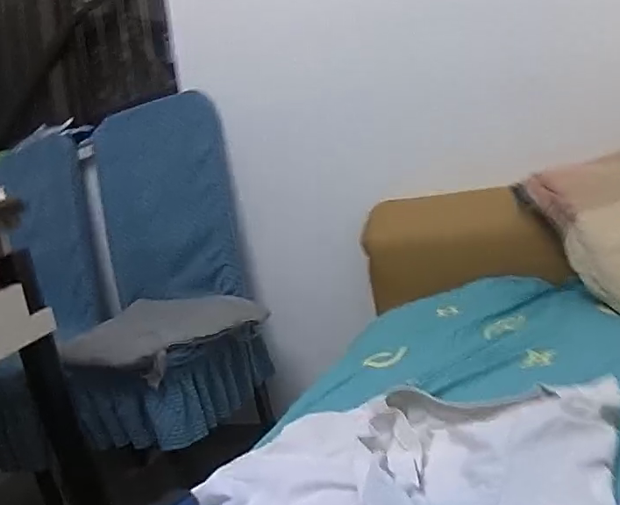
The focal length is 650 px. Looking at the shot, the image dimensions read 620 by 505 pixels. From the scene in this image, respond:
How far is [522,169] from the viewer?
1.270 m

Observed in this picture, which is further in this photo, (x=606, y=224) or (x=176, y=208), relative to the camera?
(x=176, y=208)

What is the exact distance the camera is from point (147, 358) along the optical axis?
113.4cm

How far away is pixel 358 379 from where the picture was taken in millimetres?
869

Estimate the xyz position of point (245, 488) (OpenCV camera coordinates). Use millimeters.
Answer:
(-67, 226, 607)

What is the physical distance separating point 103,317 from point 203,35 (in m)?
0.750

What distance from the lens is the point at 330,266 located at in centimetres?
147.1

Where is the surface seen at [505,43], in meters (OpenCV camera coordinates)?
(0.379, -0.432, 1.239)

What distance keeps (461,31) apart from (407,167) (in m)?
0.310

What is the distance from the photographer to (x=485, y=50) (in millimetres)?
1256

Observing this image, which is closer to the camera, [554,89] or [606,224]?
[606,224]

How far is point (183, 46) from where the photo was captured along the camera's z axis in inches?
59.52

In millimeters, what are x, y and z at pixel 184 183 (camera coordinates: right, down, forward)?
(-294, -163, 1510)

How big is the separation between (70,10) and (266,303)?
1.036 m

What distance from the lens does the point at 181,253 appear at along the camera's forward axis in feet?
5.021

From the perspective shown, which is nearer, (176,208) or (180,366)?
(180,366)

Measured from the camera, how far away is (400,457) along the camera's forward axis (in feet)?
1.982

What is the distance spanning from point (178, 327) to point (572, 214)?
76.4 cm

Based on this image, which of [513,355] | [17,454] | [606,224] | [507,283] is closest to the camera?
[513,355]

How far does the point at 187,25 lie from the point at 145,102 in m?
0.244

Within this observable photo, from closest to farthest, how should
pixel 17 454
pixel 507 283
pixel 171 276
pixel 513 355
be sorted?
pixel 513 355, pixel 507 283, pixel 17 454, pixel 171 276

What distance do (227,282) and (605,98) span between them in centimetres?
91.6

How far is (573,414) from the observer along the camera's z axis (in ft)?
1.878
